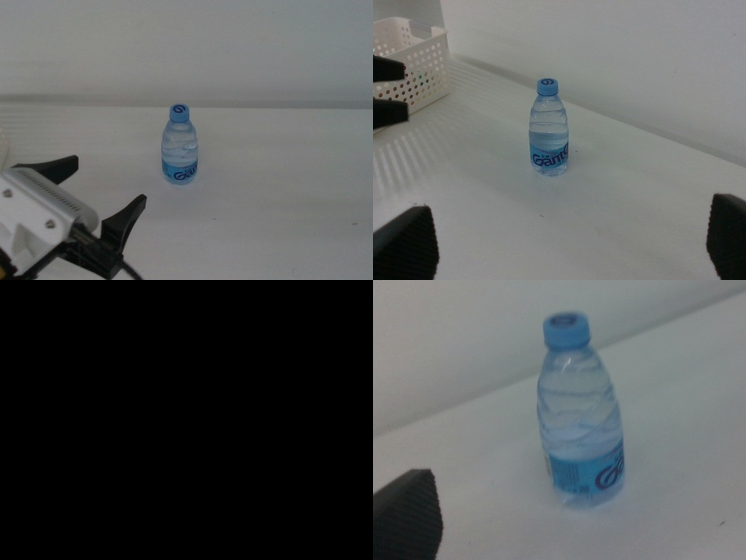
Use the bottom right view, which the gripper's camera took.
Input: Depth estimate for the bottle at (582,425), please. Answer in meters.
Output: about 0.318 m
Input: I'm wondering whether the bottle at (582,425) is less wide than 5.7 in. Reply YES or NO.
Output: YES
